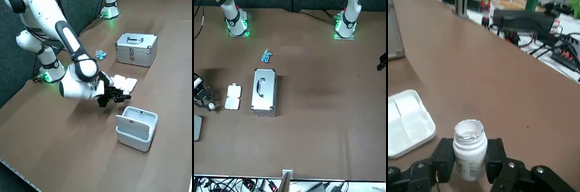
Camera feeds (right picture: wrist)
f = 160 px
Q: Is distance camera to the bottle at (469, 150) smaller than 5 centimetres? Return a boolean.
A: false
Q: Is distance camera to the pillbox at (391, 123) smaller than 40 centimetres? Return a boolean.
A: true
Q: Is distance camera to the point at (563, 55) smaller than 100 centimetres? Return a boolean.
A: true
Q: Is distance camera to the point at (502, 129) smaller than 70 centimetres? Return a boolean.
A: true
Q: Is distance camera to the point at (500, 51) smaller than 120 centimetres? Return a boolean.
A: true
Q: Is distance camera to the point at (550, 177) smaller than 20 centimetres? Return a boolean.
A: true
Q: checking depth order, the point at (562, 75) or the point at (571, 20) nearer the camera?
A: point at (562, 75)
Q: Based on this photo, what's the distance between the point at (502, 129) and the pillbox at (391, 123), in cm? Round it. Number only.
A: 18
